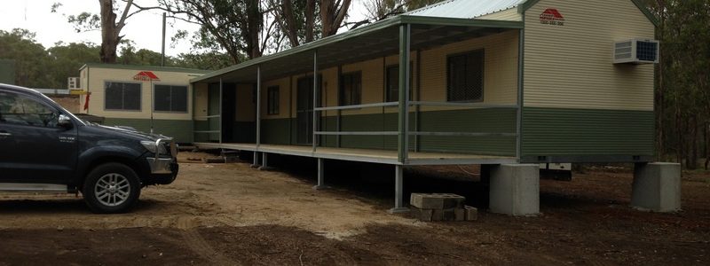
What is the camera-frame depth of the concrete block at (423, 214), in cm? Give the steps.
Edge pixels: (411, 213), (432, 215)
Actual size parallel to the image plane: about 30.3 cm
Apparent size = sqrt((432 - 411)^2 + (215 - 213)^2) = 21 px
Focal length: about 640 px
Depth = focal length * actual size / apparent size = 640 * 30.3 / 21 = 923.4 cm
